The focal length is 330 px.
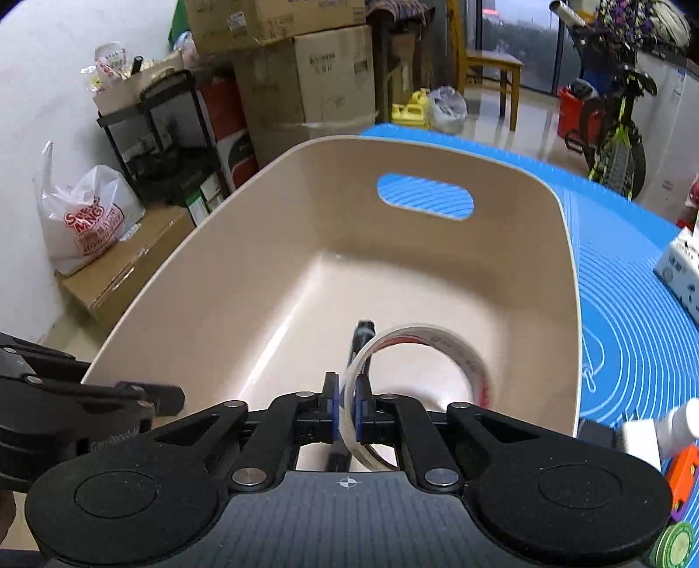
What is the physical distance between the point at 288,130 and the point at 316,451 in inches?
34.49

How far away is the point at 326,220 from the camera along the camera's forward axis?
28.8cm

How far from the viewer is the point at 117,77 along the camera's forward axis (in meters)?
0.543

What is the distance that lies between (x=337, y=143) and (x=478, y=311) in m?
0.181

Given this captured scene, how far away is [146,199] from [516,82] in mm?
1848

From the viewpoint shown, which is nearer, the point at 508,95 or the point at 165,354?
the point at 165,354

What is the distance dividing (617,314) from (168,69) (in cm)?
104.1

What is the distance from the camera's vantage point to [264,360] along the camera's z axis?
25.2 centimetres

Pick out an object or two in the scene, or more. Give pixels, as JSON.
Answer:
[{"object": "tape roll", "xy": [420, 350]}]

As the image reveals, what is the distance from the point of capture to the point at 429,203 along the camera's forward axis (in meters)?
0.368

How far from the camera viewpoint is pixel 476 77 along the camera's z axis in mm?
1528

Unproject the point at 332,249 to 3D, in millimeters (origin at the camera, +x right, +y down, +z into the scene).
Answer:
(-17, -56, 309)

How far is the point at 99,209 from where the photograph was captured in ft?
2.267

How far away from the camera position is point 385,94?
1045mm

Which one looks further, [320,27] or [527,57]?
[527,57]

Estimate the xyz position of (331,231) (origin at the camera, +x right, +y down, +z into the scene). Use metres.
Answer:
(-0.017, -0.071, 0.297)

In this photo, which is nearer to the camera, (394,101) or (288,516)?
(288,516)

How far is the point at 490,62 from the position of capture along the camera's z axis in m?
1.266
